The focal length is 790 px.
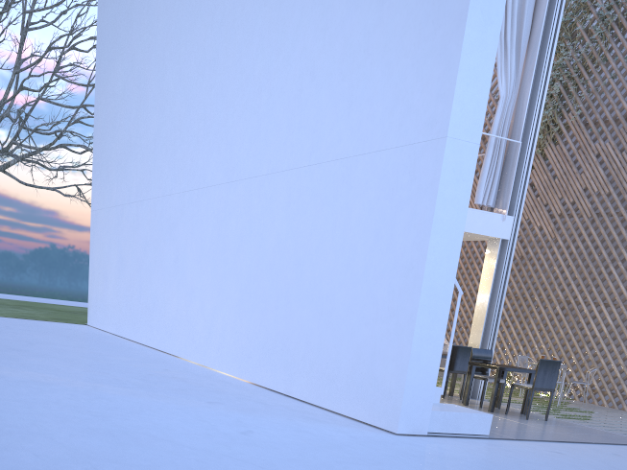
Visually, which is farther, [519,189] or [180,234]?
[180,234]

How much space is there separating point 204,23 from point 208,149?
0.99 meters

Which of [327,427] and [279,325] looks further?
[279,325]

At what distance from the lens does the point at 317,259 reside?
5.24 meters

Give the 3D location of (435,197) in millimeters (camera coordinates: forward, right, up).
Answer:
(4239, 579, 156)

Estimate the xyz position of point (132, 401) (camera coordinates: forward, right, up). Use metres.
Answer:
(4.23, -0.95, -0.80)

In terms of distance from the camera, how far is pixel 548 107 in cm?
891

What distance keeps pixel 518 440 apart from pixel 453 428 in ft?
1.41

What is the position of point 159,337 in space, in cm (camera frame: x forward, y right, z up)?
(799, -149, -90)

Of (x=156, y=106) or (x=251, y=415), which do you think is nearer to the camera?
(x=251, y=415)

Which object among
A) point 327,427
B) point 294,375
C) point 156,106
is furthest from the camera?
point 156,106

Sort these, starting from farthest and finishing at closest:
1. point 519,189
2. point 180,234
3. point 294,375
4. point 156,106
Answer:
1. point 156,106
2. point 180,234
3. point 519,189
4. point 294,375

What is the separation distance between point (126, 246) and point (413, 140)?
18.0 feet

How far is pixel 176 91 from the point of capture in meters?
8.12

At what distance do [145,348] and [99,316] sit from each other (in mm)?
2479

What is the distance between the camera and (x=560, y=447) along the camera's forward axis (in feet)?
14.6

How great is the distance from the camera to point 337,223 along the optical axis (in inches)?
200

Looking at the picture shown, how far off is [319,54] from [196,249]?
2.23 metres

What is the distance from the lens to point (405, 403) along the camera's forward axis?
4161 millimetres

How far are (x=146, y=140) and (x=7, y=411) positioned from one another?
567 cm

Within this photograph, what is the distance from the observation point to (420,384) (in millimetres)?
4200

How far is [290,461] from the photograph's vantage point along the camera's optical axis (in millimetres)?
3059

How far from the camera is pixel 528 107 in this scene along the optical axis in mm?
6942
